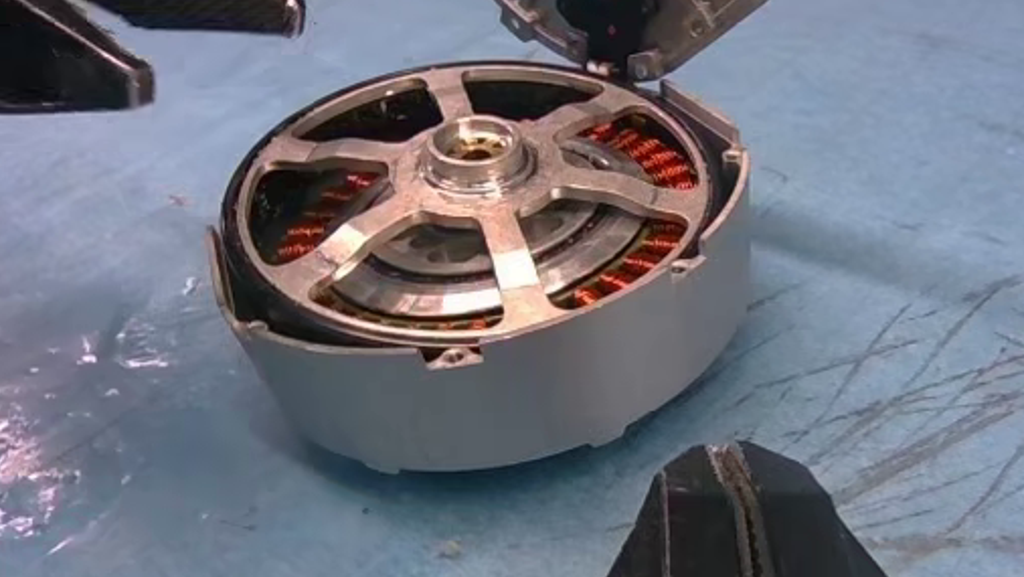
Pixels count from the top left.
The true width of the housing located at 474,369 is 0.090 m.
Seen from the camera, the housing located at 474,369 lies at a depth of 0.116 m.
